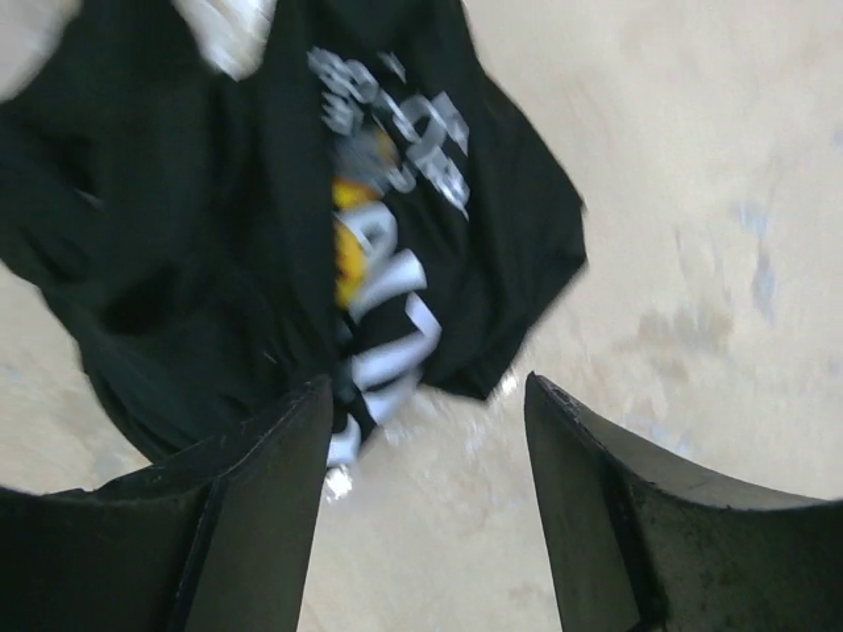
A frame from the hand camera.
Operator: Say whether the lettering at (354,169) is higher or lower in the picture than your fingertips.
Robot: higher
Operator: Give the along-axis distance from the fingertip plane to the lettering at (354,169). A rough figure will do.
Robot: 4 in
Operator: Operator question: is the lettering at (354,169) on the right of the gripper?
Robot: no
